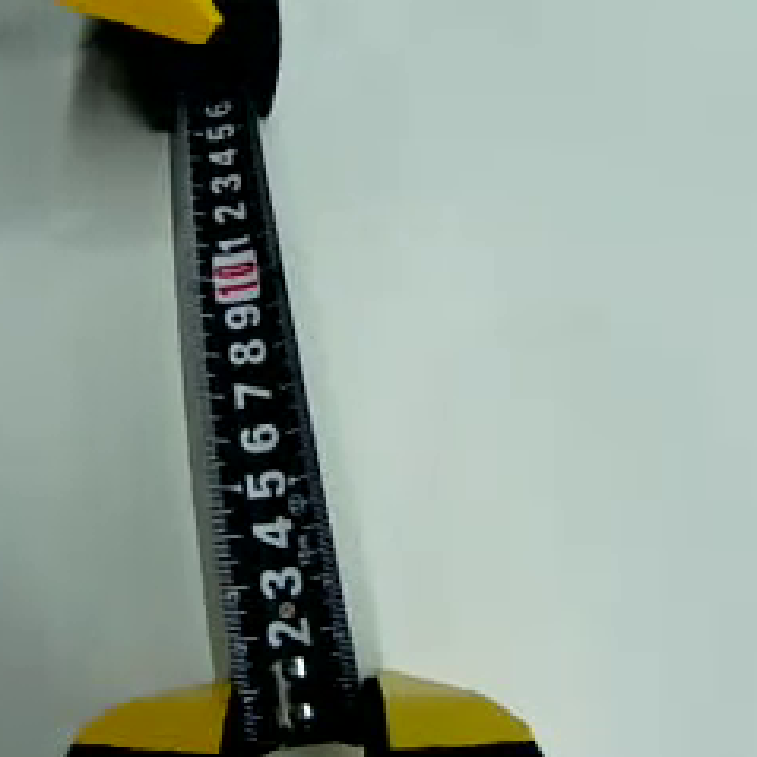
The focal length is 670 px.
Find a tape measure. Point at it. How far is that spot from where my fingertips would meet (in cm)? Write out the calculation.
Where the fingertips would meet: at (301, 674), depth ≈ 12.5 cm
Tape measure: at (267, 536), depth ≈ 12.9 cm
Forward = object depth - fingertip depth = 12.9 - 12.5 = 0.4 cm
Right of the fingertips ≈ -0.7 cm
Down from the fingertips ≈ -2.9 cm
Straight-line distance = √(forward² + right² + down²) = √(0.4² + (-0.7)² + (-2.9)²) = 3.0 cm
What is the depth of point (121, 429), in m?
0.15
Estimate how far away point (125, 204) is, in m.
0.18
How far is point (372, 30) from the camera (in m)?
0.21
